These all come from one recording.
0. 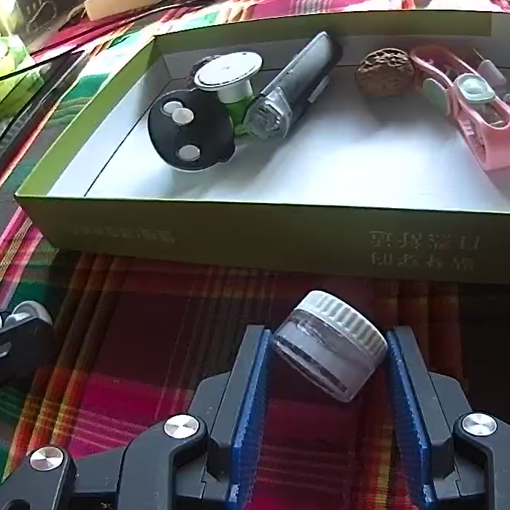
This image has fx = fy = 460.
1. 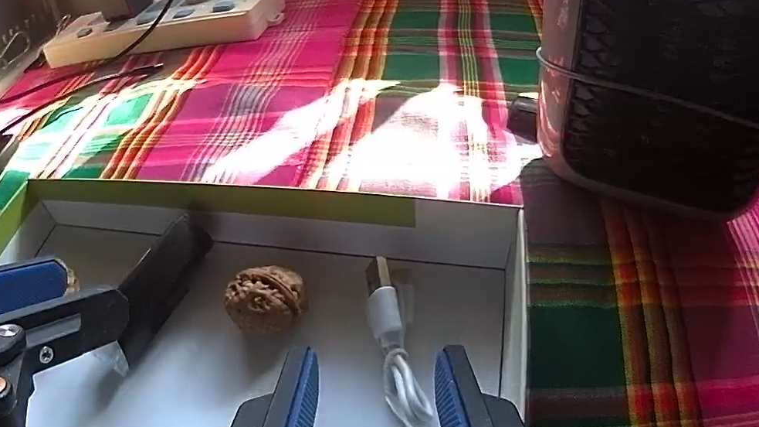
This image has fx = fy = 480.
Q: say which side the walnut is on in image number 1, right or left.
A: Left.
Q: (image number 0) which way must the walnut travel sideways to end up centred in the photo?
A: Left.
